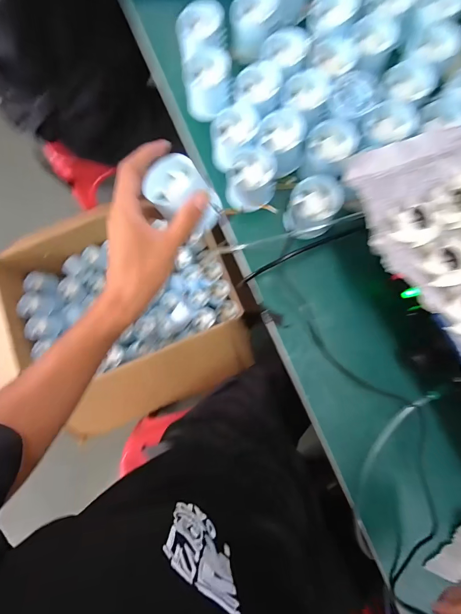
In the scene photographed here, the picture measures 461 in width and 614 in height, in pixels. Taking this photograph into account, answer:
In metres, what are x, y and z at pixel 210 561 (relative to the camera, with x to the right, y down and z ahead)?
(-0.014, 0.169, 0.210)

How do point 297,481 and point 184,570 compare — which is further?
point 297,481

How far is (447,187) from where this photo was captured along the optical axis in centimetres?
29.7

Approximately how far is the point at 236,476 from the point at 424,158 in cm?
44.5

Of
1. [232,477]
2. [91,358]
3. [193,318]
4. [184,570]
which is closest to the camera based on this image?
[184,570]

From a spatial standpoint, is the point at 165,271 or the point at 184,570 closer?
the point at 184,570

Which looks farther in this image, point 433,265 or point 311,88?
point 311,88

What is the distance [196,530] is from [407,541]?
9.72 inches

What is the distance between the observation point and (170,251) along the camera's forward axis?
27.6 centimetres

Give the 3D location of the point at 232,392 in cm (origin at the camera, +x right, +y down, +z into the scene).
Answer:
(0.3, 14.1, 52.5)

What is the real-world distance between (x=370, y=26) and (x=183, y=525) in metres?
0.563

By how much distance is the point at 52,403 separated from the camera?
0.272 meters

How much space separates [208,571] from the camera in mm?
200

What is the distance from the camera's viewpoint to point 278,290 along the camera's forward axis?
0.405 meters

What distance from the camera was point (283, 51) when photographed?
1.288 ft

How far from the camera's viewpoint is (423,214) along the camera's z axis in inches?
11.46

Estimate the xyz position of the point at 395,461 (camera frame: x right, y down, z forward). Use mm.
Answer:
(179, 168, 343)

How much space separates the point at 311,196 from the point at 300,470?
15.15 inches

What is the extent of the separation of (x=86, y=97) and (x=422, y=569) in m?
0.816

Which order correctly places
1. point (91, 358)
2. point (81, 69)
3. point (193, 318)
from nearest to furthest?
1. point (91, 358)
2. point (81, 69)
3. point (193, 318)

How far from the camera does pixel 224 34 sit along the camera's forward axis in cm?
41.0

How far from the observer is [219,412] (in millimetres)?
503

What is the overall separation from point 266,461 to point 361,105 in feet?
1.573
